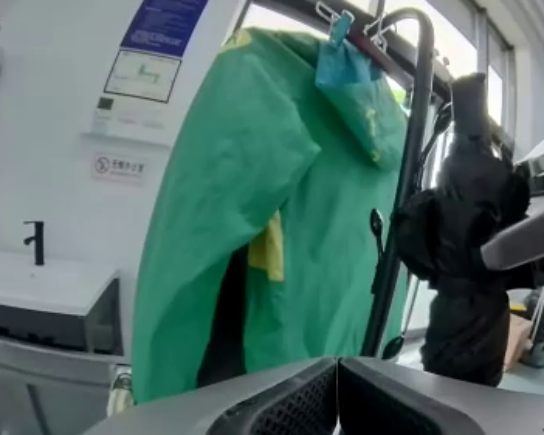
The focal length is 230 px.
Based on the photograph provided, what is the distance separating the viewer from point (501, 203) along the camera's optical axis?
0.111 meters

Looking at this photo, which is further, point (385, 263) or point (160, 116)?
point (160, 116)

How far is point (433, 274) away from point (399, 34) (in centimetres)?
230.5

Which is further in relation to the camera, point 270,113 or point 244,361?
point 244,361

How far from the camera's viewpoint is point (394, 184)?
42.3 cm

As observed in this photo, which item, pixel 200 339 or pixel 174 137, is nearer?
pixel 200 339

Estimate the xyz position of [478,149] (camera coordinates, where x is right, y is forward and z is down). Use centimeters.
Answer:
(15.1, 13.2, -5.8)

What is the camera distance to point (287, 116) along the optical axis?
10.73 inches

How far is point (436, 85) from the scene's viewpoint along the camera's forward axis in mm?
1661

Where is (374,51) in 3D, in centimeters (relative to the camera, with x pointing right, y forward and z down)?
(15.8, 33.6, -29.1)

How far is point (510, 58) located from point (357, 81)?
4.516m

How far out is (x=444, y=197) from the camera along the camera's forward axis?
0.460ft

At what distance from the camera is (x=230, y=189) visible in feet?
0.776

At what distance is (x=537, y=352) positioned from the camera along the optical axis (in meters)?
1.229

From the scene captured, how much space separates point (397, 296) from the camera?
448mm

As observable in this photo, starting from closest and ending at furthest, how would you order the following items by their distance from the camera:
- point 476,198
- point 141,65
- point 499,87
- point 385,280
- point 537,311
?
point 476,198 → point 385,280 → point 141,65 → point 537,311 → point 499,87

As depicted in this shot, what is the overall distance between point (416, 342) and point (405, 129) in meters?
2.411

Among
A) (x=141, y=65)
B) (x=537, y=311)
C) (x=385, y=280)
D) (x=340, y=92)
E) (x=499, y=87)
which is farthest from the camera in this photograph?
(x=499, y=87)

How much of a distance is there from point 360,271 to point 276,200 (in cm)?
22.9

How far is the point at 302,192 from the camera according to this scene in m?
0.339

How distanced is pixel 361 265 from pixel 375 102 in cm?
27.8

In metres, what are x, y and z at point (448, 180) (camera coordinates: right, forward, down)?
(0.125, 0.138, -0.031)

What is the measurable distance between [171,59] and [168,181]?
3.398 feet
